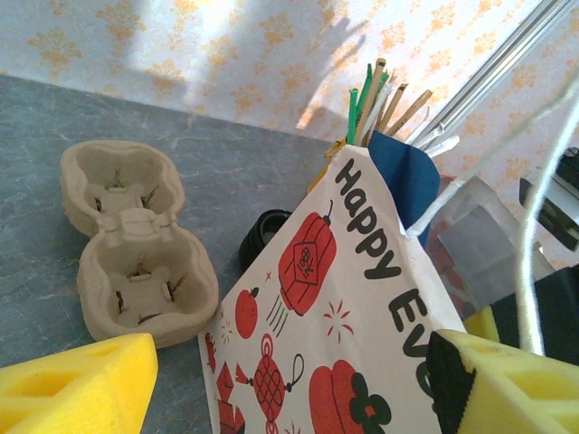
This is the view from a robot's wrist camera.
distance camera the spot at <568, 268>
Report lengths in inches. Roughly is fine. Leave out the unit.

6

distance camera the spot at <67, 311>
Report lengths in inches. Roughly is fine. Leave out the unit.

12

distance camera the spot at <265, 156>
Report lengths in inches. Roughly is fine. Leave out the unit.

24

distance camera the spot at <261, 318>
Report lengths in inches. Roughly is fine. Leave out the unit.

10

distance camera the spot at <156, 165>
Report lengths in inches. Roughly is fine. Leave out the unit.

15

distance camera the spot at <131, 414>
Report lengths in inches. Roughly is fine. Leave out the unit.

3

